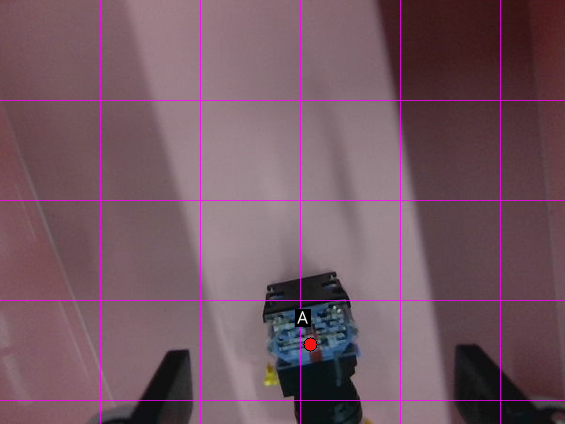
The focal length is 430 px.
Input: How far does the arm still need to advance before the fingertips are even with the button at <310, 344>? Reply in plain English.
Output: 0.7 centimetres forward.
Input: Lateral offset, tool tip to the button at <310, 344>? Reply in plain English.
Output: Best guess: 0.3 centimetres to the left.
